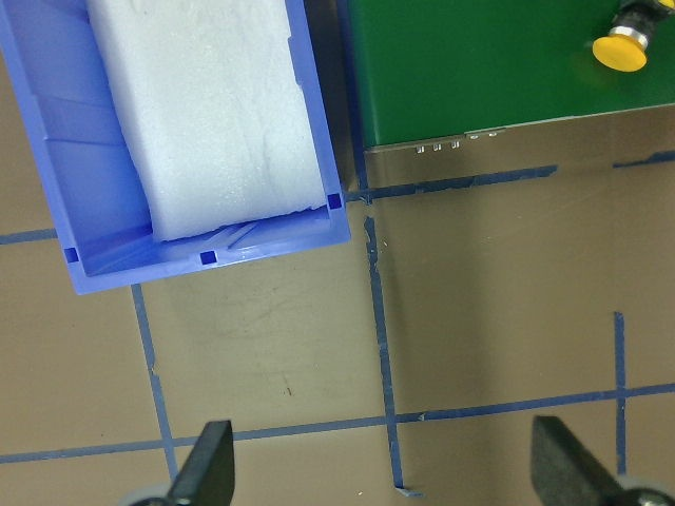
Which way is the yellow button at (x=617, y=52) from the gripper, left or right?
Right!
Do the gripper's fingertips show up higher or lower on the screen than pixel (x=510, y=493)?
In the photo, the gripper's fingertips appear higher than pixel (x=510, y=493).
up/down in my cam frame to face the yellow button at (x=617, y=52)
Up, in the camera frame.
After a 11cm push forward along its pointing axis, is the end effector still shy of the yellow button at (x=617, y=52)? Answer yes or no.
yes
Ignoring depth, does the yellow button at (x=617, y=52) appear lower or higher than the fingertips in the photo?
In the photo, the yellow button at (x=617, y=52) appears higher than the fingertips.
